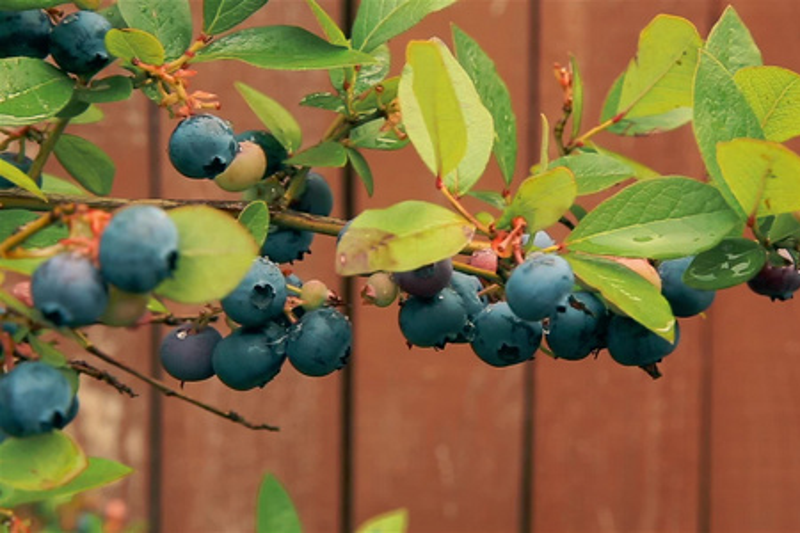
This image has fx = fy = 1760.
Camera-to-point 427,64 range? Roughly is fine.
0.32 m
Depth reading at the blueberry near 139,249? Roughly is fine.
0.28 m
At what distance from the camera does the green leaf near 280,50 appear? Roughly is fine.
0.37 m
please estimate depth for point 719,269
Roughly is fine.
0.35 m
